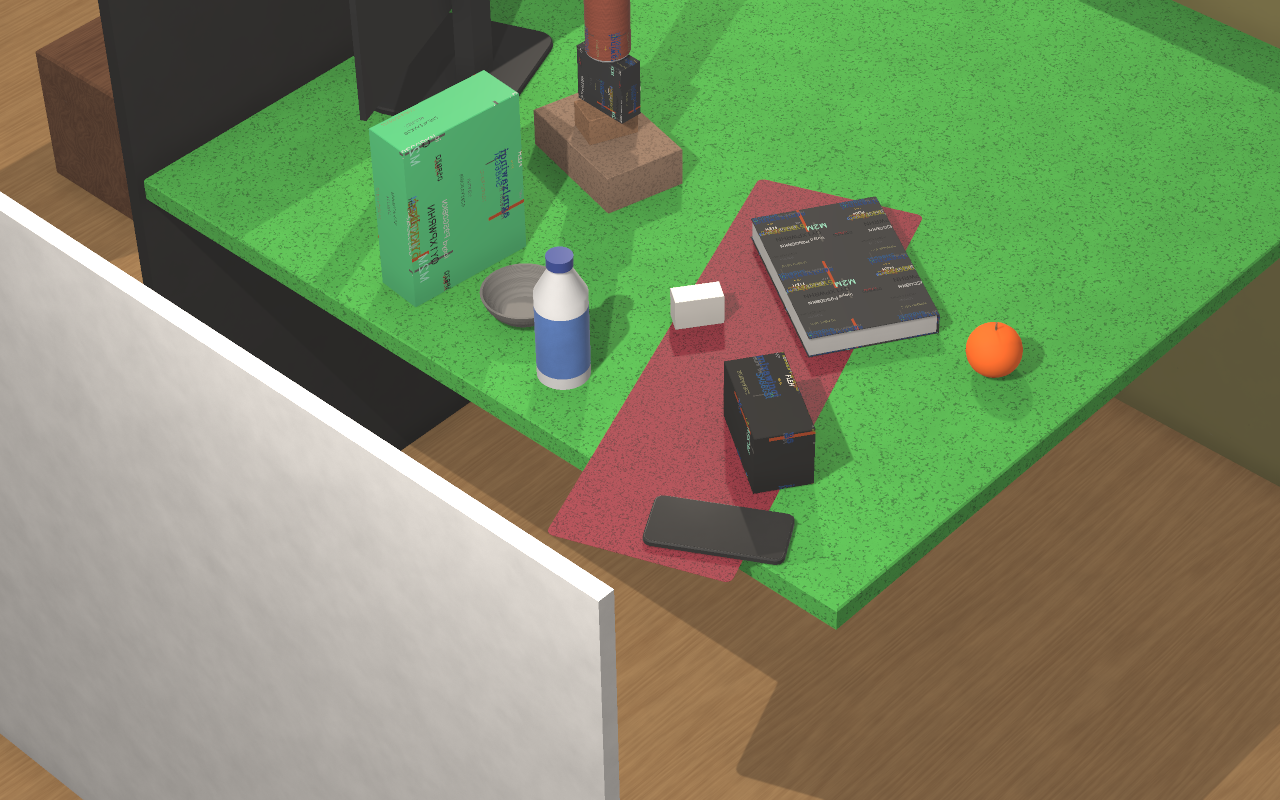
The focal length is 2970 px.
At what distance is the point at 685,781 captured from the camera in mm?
3715

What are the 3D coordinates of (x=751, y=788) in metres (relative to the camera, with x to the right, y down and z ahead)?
(0.139, 0.484, 3.705)

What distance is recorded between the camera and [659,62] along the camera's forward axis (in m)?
3.697

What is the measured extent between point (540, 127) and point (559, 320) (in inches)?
17.37

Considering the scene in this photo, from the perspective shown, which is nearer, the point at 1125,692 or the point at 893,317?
the point at 893,317

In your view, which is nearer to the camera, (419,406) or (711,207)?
(711,207)

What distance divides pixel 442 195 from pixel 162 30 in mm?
422

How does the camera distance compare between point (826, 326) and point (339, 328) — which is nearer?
point (826, 326)

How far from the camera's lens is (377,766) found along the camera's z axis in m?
3.072

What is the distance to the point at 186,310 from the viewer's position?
3.696m

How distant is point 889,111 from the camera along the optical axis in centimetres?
361.4

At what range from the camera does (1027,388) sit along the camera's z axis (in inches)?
127.15

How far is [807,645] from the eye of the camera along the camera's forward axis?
12.755 feet

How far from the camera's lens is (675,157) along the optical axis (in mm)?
3478

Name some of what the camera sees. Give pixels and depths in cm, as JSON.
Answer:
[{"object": "phone", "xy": [719, 530], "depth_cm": 305.8}, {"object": "book", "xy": [844, 276], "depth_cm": 333.4}]

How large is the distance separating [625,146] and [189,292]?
0.601 m

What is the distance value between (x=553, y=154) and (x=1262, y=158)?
0.843 meters

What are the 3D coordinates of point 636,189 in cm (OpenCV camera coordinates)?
(-0.4, -24.6, 347.2)
